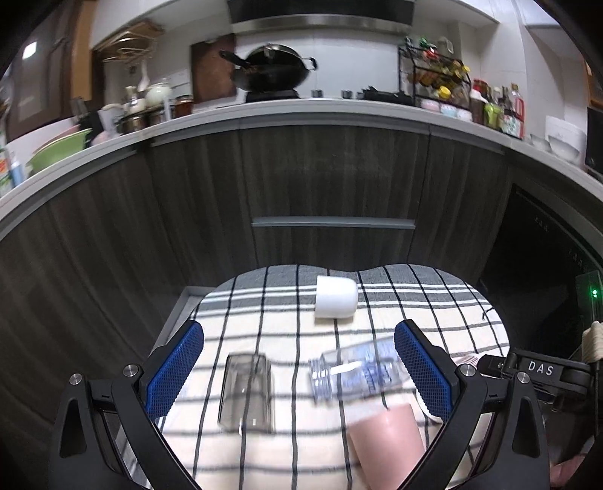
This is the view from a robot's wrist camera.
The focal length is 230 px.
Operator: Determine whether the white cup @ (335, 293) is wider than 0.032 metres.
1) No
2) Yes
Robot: 2
